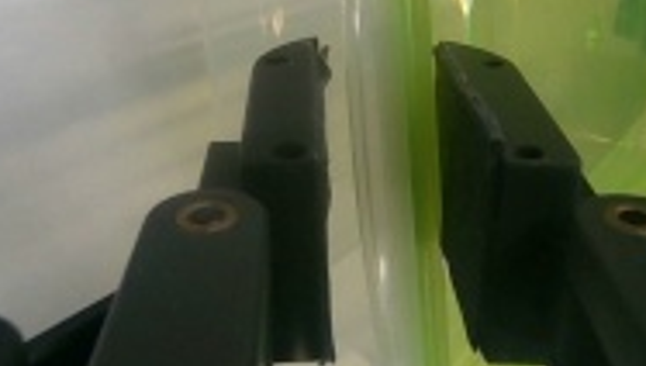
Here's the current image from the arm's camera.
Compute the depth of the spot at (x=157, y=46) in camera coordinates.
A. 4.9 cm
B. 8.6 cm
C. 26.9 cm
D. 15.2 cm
D
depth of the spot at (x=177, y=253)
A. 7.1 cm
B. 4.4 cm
A
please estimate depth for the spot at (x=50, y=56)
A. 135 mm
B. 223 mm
A
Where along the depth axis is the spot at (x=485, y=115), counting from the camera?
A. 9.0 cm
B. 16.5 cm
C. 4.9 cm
A
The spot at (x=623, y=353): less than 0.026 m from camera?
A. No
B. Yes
A
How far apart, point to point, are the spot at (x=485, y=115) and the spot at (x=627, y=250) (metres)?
0.024 m.
